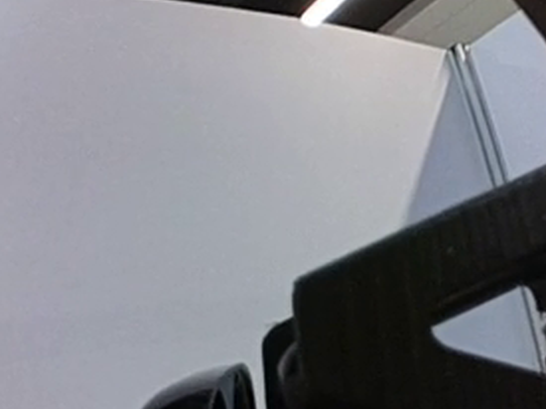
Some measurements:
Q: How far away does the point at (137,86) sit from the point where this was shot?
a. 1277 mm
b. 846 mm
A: b.
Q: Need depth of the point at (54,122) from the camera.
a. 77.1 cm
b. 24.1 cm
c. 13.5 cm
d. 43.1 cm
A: a.
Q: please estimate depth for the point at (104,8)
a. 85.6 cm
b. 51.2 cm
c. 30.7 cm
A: a.
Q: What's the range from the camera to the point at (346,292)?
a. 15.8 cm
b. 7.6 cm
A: b.
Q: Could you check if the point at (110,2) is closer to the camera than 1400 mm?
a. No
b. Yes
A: b.
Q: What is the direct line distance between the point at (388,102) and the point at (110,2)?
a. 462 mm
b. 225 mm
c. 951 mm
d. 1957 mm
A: a.
